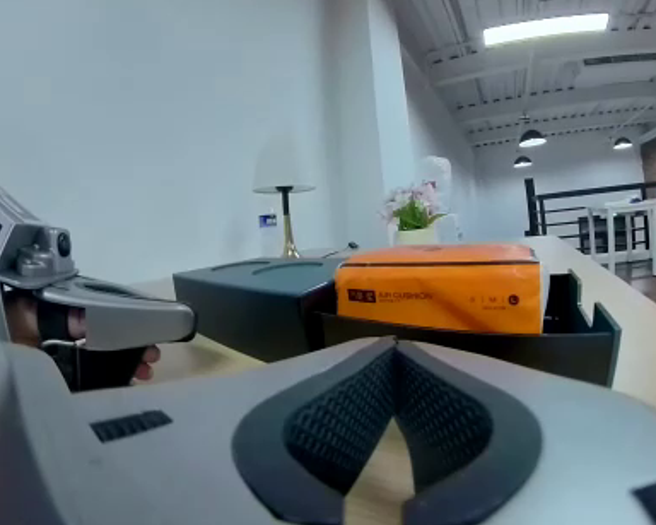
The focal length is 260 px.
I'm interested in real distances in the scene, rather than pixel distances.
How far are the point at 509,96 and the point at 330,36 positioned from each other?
3528 mm

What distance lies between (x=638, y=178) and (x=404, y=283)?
5.296m

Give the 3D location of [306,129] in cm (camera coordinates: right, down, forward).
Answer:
(-12.9, -63.2, 116.6)

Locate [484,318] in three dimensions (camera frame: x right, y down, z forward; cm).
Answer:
(9.2, 3.8, 13.9)

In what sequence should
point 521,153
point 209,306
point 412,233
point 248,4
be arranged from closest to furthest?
point 209,306
point 412,233
point 248,4
point 521,153

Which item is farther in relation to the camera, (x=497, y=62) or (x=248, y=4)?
(x=497, y=62)

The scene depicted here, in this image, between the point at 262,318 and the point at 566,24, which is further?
the point at 566,24

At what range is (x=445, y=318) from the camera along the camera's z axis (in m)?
0.157

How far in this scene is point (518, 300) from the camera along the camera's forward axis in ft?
0.410

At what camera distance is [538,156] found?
9.942ft

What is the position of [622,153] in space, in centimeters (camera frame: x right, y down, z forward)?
(462.8, -158.0, 212.8)

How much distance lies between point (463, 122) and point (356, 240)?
3574 mm

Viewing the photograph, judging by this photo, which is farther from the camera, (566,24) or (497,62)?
(497,62)

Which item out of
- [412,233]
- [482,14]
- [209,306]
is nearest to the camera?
[209,306]

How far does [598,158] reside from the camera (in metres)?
2.407

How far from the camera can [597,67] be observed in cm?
144.1

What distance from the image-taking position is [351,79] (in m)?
1.246

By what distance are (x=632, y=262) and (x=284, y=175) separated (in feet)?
12.242

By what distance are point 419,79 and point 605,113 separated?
3487mm

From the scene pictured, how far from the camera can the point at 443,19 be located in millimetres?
1637

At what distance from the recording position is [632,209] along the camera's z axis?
1.246 meters

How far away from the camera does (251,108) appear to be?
37.07 inches

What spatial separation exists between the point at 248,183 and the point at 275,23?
0.796 m
